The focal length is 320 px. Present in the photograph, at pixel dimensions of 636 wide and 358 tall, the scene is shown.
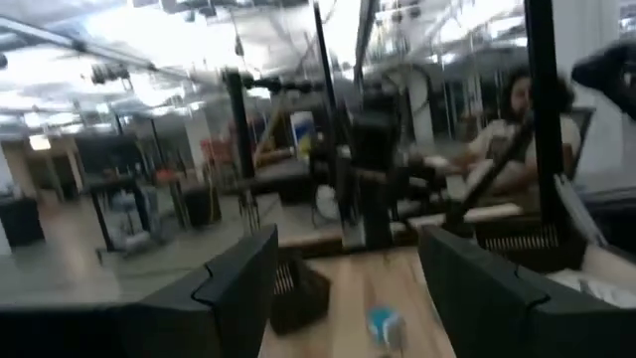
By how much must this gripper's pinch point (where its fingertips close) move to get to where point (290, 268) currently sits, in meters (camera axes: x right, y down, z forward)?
(-0.069, 0.150, 0.524)

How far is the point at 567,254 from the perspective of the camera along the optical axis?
0.49 meters

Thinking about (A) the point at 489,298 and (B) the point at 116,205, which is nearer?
(A) the point at 489,298

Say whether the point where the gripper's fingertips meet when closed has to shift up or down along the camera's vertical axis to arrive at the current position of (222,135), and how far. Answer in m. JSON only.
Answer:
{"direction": "up", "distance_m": 0.681}

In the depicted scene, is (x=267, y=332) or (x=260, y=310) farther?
(x=267, y=332)

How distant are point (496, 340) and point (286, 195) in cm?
112.1

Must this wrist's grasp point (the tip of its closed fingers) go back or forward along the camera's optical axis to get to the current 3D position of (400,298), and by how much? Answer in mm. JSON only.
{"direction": "forward", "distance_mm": 416}

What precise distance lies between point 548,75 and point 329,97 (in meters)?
0.75

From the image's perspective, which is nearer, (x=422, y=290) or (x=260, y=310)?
(x=260, y=310)

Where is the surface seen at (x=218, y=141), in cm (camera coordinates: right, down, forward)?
(-147.8, -57.7, 462.9)

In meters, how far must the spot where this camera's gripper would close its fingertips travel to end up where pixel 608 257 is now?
0.58

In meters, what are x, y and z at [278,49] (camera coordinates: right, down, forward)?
(-0.571, -1.800, 4.358)

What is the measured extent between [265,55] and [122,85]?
2051 millimetres

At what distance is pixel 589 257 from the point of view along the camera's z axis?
502mm

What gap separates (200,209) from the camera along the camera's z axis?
4518 millimetres

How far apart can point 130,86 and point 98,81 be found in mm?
411

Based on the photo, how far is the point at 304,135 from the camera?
1.57 metres

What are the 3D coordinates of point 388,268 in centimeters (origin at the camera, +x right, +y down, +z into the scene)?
(13.3, 17.3, 63.7)

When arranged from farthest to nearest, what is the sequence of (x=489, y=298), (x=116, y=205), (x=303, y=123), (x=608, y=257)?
(x=116, y=205), (x=303, y=123), (x=608, y=257), (x=489, y=298)

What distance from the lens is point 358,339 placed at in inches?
17.55

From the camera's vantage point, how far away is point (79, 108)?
14.593 feet

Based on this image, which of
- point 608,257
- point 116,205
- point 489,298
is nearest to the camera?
point 489,298

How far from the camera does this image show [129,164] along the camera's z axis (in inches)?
151.45

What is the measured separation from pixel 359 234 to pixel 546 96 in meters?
0.45

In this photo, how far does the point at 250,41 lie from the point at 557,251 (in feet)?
14.77

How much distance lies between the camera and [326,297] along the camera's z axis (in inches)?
19.89

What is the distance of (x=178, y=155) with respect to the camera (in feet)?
15.20
